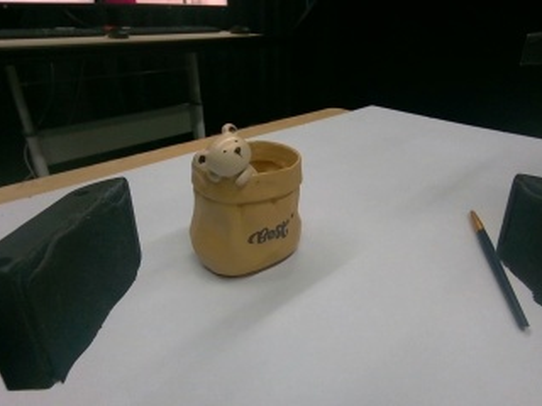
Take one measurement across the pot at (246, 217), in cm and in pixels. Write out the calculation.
True size: about 7.3 cm
Edges: (194, 199), (299, 202)
Size in the image = sqrt((299 - 194)^2 + (202 - 199)^2) = 105 px
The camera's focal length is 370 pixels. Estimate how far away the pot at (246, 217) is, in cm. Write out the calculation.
Distance = focal length * true size / size in the image = 370 * 7.3 / 105 = 25.7 cm
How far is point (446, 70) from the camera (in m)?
1.005
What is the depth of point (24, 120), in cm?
138.4
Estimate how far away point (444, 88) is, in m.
1.020
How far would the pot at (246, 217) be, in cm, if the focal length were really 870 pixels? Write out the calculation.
Distance = focal length * true size / size in the image = 870 * 7.3 / 105 = 60.5 cm
